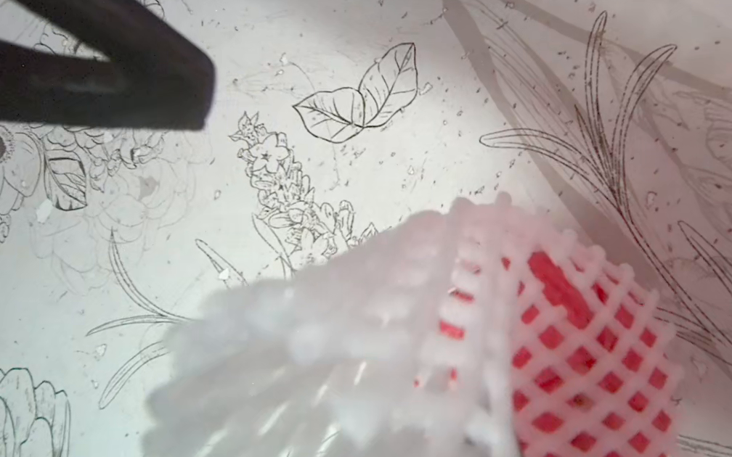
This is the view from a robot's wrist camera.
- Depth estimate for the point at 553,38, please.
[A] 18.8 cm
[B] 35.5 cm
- [A] 18.8 cm
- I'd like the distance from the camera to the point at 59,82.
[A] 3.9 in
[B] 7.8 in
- [A] 3.9 in
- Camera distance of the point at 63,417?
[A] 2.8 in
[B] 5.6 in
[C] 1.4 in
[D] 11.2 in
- [D] 11.2 in
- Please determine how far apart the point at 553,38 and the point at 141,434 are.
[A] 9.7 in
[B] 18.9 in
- [A] 9.7 in
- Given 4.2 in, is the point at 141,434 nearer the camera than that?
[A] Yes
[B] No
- [B] No
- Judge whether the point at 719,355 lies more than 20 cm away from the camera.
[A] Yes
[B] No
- [B] No
